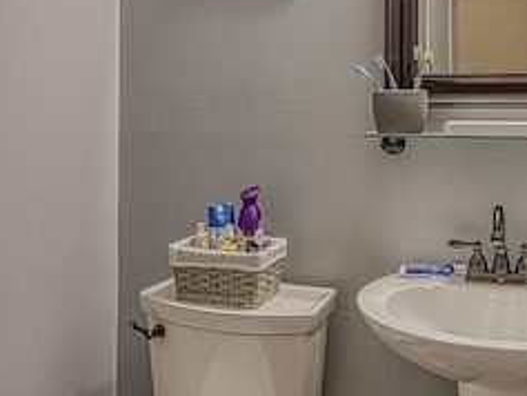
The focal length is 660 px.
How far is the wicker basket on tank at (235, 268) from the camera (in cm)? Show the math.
Edge pixels: (170, 272), (283, 272)
True span ≈ 26.1 cm
Apparent span = 283 − 170 = 113 px
Depth = focal length × true span / apparent span = 660 × 26.1 / 113 = 152.4 cm
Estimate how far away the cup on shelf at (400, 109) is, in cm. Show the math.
Edge pixels: (372, 112), (428, 112)
True span ≈ 13.1 cm
Apparent span = 428 − 372 = 56 px
Depth = focal length × true span / apparent span = 660 × 13.1 / 56 = 154.4 cm
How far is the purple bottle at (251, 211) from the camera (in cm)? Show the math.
Edge pixels: (249, 185), (249, 244)
True span ≈ 14.3 cm
Apparent span = 244 − 185 = 59 px
Depth = focal length × true span / apparent span = 660 × 14.3 / 59 = 160.0 cm
